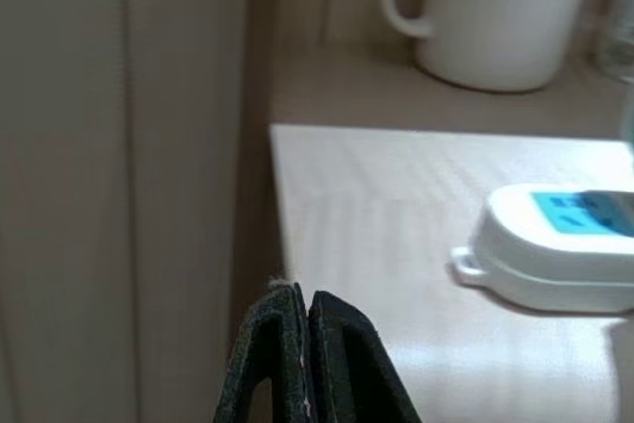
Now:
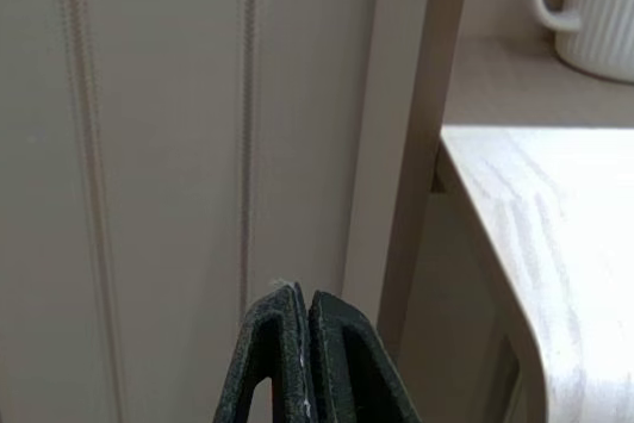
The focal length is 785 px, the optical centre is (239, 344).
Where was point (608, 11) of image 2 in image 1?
[458, 19]
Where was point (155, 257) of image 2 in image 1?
[44, 255]
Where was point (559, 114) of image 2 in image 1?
[399, 118]
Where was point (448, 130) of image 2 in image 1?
[279, 128]
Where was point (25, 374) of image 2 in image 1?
out of view
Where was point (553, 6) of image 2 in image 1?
[408, 13]
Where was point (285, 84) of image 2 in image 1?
[164, 83]
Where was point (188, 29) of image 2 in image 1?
[64, 26]
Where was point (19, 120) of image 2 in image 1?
out of view
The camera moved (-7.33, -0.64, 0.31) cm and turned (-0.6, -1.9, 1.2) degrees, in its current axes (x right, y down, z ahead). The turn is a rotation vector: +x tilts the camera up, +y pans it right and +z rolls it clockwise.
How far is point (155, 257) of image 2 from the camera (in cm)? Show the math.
Same point in image 1: (44, 255)
Lens distortion: small
Without the rotation = (44, 255) rotated by (0.6, 1.9, -1.2) degrees = (69, 251)
Shift in x = 69 - 155 = -86 px
Pixels from centre = 69 - 239 = -170 px
Depth = (focal length × move right - pixels from centre × move ahead) / shift = (785 × (-7.33) - (-170) × 0.31) / (-86) = (-5754.05 - (-52.7)) / (-86) = -5701.35 / (-86) = 66.3 cm
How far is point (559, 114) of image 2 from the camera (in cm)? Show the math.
Same point in image 1: (399, 118)
Lens distortion: small
Without the rotation = (399, 118) rotated by (0.6, 1.9, -1.2) degrees = (422, 104)
Shift in x = 422 - 559 = -137 px
Pixels from centre = 422 - 239 = 183 px
Depth = (focal length × move right - pixels from centre × move ahead) / shift = (785 × (-7.33) - 183 × 0.31) / (-137) = (-5754.05 - 56.73) / (-137) = -5810.78 / (-137) = 42.4 cm
